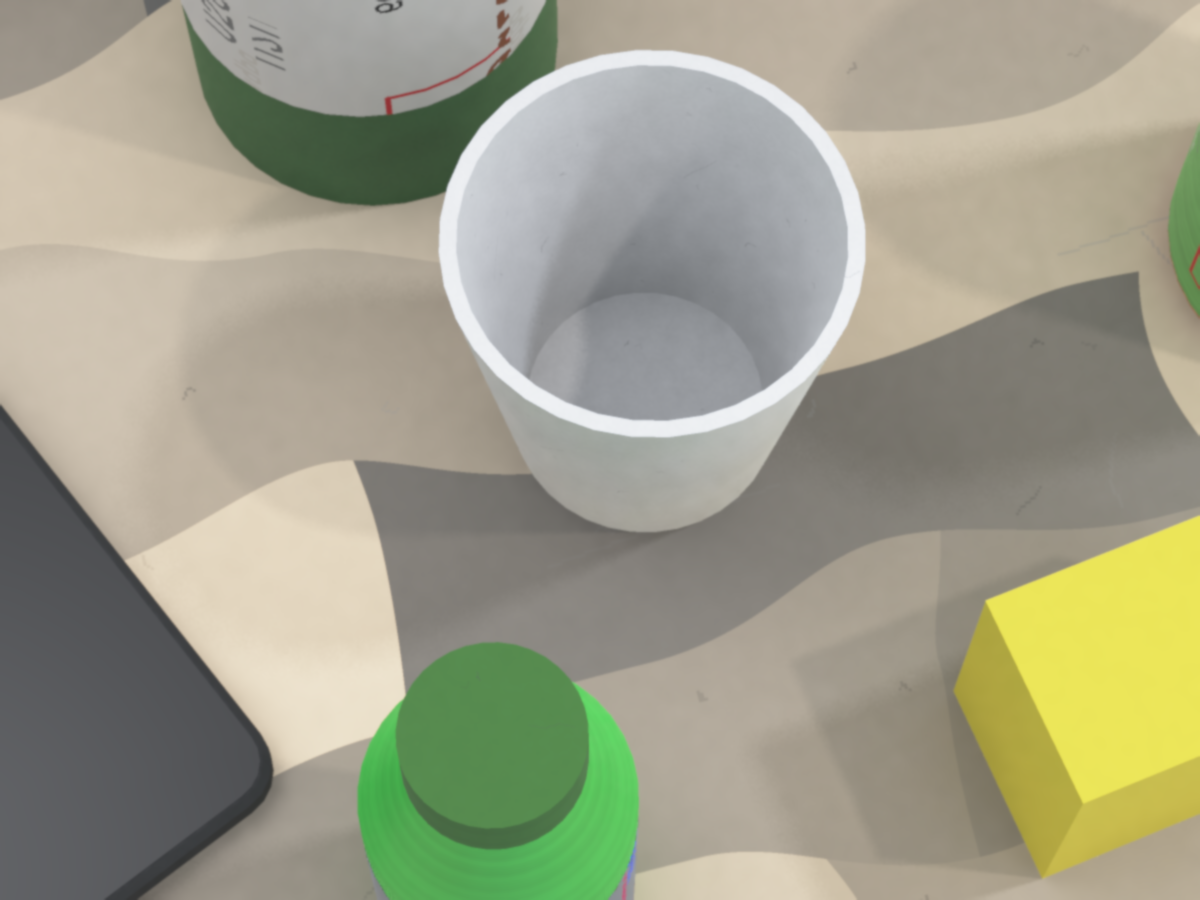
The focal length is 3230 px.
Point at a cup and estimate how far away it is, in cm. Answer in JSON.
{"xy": [650, 277], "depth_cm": 64.8}
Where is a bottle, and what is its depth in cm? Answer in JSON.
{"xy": [499, 786], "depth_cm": 49.7}
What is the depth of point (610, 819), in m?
0.524
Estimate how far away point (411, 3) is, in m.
0.590
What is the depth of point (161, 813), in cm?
60.9
